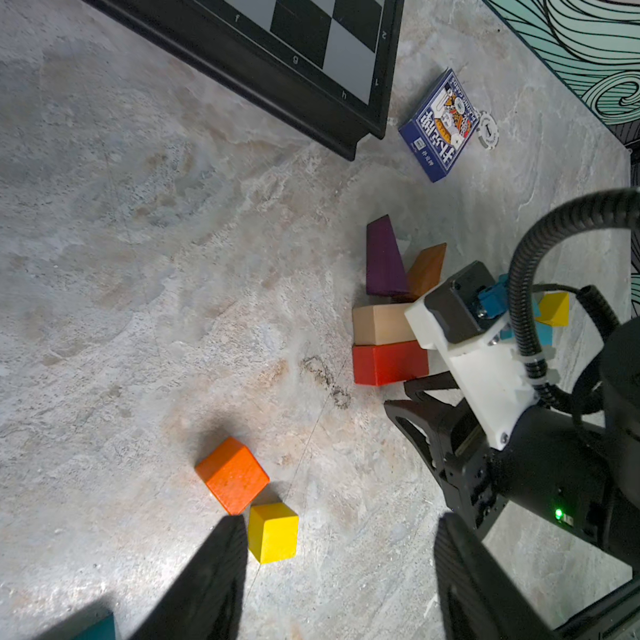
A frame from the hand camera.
Tell me the gap between the fingertips and the yellow cube at <272, 518>. Measure in cm. No need to be exact. Answer in a sentence.
The gap between the jaw tips and the yellow cube at <272, 518> is about 16 centimetres.

Quick one: lateral offset from the jaws to the red block at <382, 363>? Measure in cm. No need to be exact. Answer in a sentence.
The side offset from the fingertips to the red block at <382, 363> works out to 4 centimetres right.

Which way, and how far, should the hand shift sideways to be centered on the orange cube at <229, 470>? Measure in cm. No need to be exact. Answer in a sentence.
Taken left-right from the claw, the orange cube at <229, 470> is located 6 centimetres left.

Tell me whether the jaws would still fall short of the orange cube at <229, 470> once pushed 16 centimetres along their axis. (Y/N)
N.

